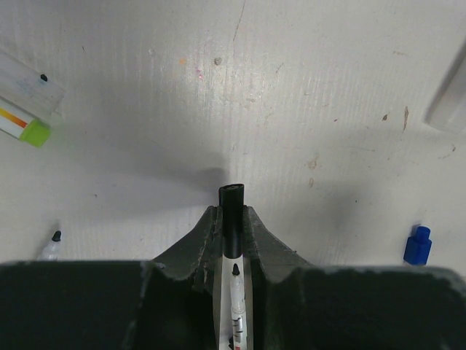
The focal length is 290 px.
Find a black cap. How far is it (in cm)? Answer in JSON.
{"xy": [233, 198], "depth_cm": 14.1}
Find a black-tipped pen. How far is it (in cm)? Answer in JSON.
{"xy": [51, 246], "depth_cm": 14.1}
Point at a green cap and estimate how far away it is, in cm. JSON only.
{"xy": [34, 133], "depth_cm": 11.7}
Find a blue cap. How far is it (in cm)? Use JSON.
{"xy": [417, 246], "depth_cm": 22.1}
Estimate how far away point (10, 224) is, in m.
0.136
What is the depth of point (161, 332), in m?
0.043
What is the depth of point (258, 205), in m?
0.173
